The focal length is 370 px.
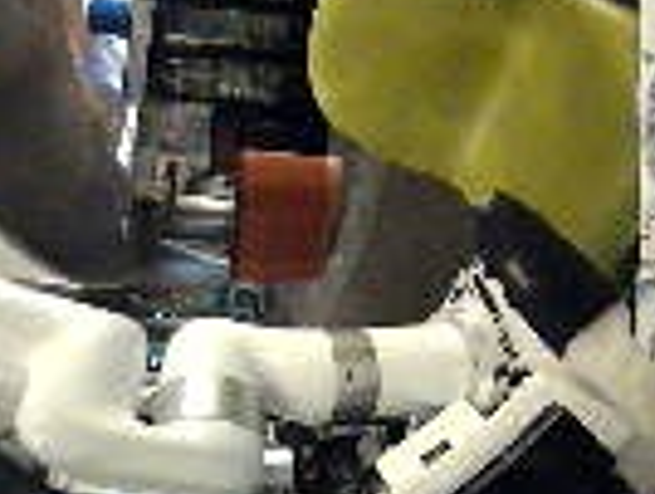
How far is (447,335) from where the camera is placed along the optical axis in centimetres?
41.5

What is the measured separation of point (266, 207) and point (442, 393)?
8.341 ft

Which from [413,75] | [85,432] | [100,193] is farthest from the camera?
[100,193]

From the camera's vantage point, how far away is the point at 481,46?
610 millimetres

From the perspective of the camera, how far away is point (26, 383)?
0.268 m

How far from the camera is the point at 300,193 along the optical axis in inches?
112.32

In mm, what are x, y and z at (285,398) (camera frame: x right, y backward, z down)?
(-37, -346, 143)

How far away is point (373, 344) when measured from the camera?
38.4cm

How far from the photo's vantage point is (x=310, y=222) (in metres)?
3.001

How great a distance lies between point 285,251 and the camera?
3.076 m

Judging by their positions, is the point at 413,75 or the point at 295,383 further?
the point at 413,75

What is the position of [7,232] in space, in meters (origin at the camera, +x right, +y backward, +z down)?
(-2.198, -2.061, 0.018)

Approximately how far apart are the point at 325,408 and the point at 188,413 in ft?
0.423

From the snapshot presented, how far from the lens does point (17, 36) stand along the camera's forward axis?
1565 millimetres

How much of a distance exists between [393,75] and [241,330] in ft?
1.794

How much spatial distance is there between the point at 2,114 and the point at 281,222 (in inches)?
83.89

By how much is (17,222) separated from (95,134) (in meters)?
1.210

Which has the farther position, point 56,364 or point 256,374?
point 256,374

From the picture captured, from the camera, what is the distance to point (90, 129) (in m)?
2.864

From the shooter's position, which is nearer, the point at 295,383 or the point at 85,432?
the point at 85,432

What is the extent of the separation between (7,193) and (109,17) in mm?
1819

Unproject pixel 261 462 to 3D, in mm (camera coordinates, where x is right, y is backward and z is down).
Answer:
(-50, -290, 179)

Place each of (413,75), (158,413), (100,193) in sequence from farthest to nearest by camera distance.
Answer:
(100,193) → (413,75) → (158,413)
